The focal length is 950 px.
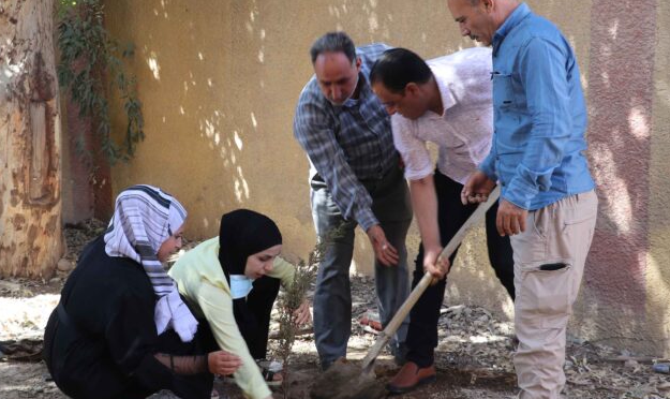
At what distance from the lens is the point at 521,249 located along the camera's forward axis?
332cm

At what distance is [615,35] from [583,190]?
157cm

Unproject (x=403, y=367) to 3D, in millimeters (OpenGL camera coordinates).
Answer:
(306, -750, -4270)

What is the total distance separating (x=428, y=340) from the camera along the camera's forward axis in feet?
13.8

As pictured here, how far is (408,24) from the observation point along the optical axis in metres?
5.65

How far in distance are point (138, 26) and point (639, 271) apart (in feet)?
15.7

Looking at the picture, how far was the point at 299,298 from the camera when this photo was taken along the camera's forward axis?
3.94m

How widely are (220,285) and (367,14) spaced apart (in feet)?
9.12

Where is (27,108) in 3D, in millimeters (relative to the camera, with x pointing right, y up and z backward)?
(-2022, 597, -6194)

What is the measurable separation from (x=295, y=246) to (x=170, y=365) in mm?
3049

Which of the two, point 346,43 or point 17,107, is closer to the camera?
point 346,43

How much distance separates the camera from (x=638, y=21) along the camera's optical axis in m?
4.51

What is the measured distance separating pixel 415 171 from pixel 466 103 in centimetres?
34

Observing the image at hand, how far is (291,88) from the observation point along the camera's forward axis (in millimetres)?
6496

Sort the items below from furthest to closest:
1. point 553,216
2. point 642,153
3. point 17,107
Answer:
point 17,107 > point 642,153 > point 553,216

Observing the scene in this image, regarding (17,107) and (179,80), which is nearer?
(17,107)

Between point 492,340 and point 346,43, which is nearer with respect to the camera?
point 346,43

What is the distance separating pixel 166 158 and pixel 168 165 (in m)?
0.06

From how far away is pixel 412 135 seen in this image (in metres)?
3.90

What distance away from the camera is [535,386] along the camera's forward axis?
3367 millimetres

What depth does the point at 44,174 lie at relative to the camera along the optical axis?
634 cm

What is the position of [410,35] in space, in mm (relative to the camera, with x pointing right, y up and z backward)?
(437, 955, -5653)

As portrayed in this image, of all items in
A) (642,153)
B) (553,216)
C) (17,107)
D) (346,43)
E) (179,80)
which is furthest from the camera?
(179,80)
